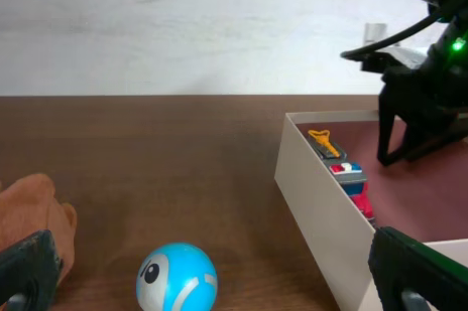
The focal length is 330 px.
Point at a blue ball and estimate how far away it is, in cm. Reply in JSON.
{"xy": [178, 274], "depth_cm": 22.1}
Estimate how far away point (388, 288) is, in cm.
8.7
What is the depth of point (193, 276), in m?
0.223
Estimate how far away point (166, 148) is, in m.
0.458
